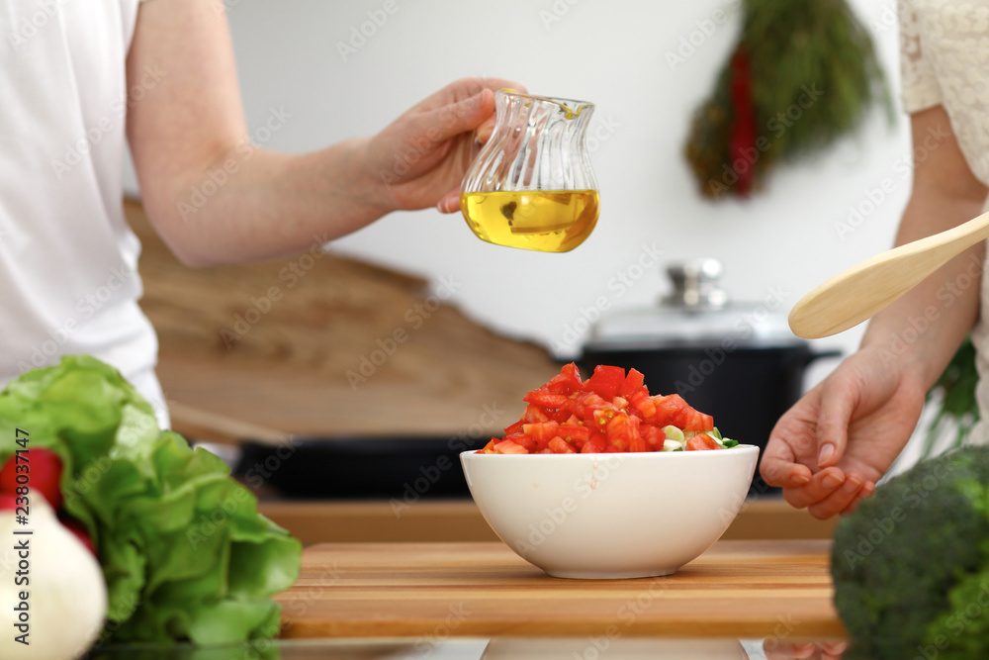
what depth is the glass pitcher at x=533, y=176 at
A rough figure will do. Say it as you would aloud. eighty-eight centimetres
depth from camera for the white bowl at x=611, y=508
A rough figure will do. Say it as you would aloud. eighty-one centimetres
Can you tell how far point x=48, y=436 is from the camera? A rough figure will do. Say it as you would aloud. sixty-nine centimetres
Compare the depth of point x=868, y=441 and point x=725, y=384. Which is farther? point x=725, y=384
